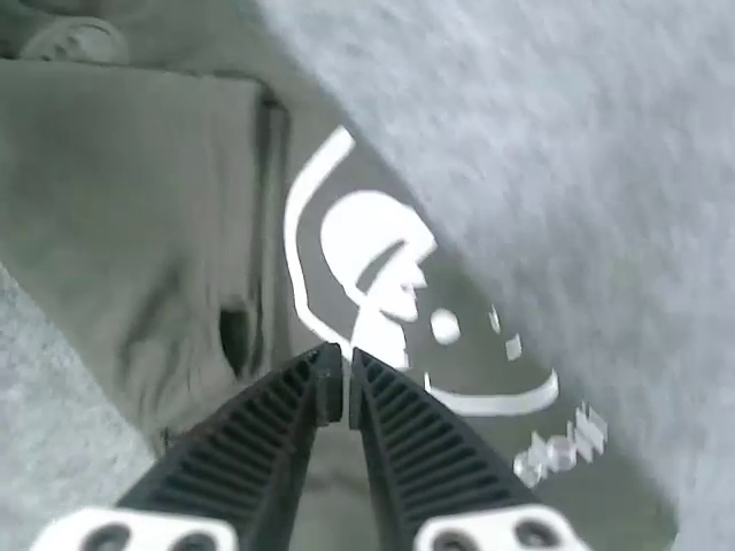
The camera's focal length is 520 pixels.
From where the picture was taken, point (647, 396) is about 9.1 in away.
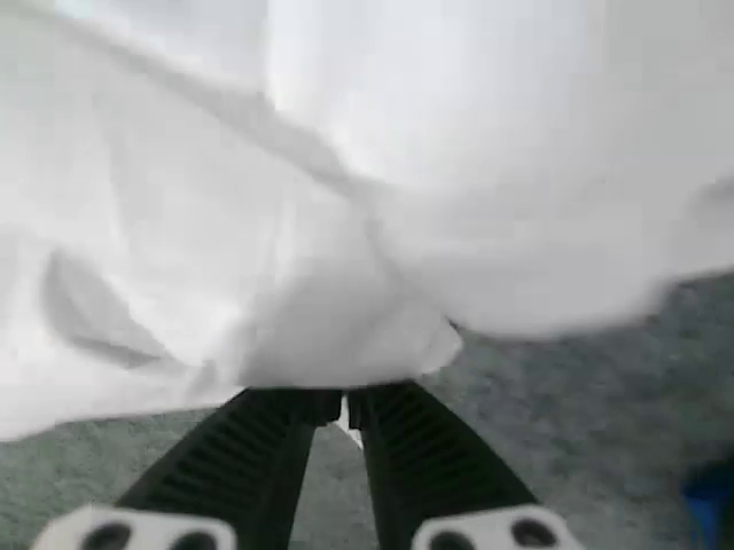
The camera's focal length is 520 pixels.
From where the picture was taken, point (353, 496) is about 7.8 in away.
